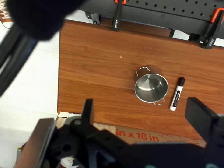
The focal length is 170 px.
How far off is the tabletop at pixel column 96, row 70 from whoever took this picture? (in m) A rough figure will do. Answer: 0.55 meters
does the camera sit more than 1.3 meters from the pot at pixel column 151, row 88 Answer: no
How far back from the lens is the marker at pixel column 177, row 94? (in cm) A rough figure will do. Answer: 57 centimeters
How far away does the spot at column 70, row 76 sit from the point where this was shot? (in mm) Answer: 570 millimeters
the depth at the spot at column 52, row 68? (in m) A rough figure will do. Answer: 1.46 meters
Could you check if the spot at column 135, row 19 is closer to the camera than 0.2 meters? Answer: no
